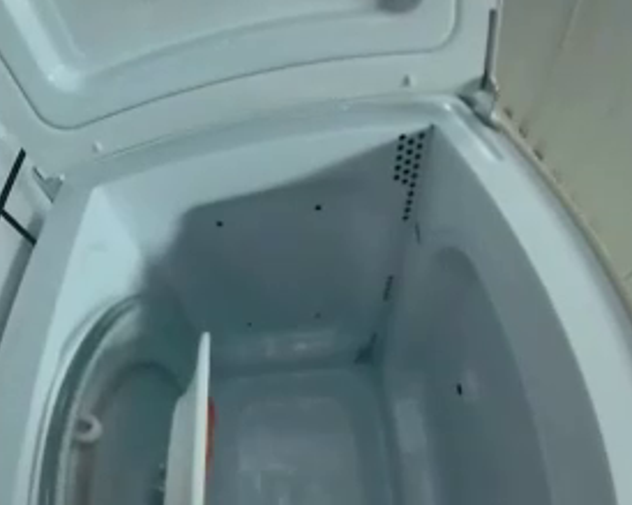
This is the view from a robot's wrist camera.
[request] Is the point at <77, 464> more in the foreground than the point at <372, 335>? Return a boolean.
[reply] True
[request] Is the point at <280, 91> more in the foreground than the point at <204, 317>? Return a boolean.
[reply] True
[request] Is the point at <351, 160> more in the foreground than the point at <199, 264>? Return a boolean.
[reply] True
